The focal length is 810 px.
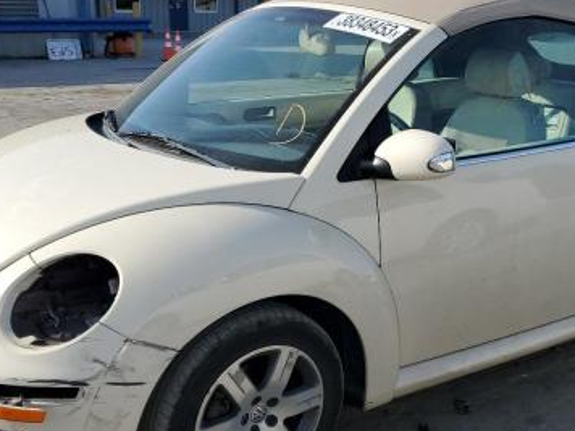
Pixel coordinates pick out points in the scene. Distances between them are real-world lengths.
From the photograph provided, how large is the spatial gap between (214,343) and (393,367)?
0.79 m

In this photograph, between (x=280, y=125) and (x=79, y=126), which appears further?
(x=79, y=126)

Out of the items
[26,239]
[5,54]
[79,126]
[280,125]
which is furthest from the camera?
[5,54]

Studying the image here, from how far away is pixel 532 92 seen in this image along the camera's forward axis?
3.48 meters

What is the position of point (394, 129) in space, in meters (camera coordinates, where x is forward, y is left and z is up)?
(3.04, -0.40, 0.32)

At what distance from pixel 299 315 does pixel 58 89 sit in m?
13.5

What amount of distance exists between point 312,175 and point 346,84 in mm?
495

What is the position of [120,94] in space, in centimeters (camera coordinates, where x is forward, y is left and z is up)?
(1473, 295, 213)

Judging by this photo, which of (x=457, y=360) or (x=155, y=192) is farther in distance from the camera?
(x=457, y=360)

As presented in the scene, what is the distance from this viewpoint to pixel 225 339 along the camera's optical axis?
102 inches

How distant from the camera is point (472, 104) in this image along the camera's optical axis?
132 inches

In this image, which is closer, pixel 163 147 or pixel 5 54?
pixel 163 147

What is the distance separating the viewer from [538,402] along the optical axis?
11.7 ft

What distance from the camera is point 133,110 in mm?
3704

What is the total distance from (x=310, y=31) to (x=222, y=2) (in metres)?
33.9

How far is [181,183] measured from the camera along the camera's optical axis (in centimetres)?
277

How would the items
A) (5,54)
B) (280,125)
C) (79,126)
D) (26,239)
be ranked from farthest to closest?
1. (5,54)
2. (79,126)
3. (280,125)
4. (26,239)

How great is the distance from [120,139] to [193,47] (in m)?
0.86

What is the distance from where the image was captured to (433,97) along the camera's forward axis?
3.26 m

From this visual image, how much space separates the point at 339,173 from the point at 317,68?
653mm

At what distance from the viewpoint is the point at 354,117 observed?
9.64 feet

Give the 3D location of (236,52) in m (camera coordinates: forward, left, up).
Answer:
(3.71, 0.22, 0.73)

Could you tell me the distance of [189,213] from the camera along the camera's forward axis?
265 cm
